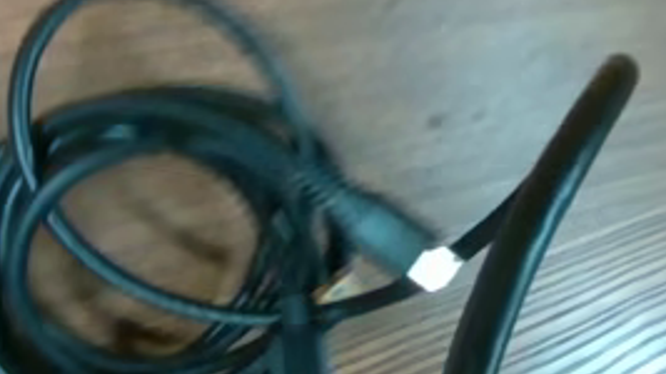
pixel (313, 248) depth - 27.7 centimetres
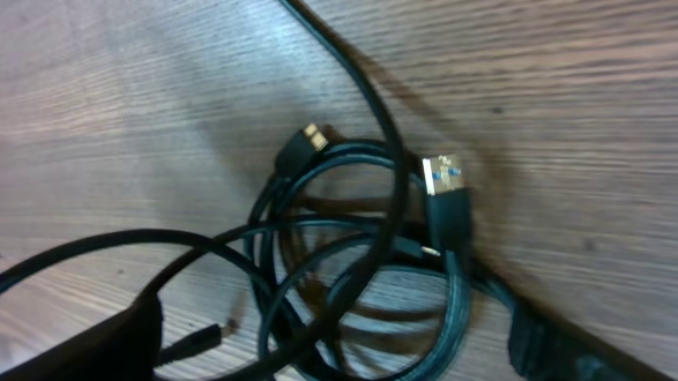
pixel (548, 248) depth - 13.4 centimetres
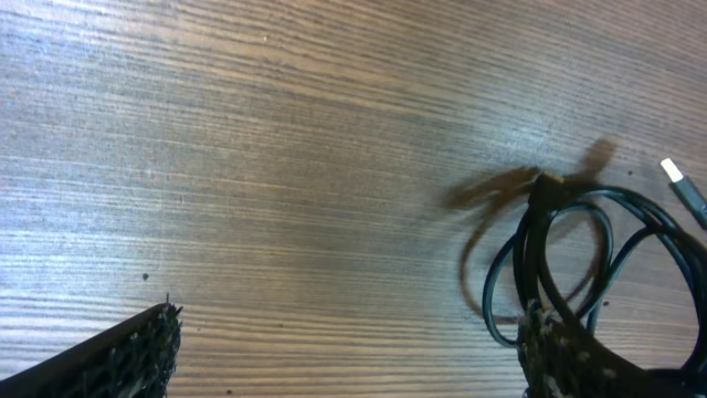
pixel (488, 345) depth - 25.6 centimetres
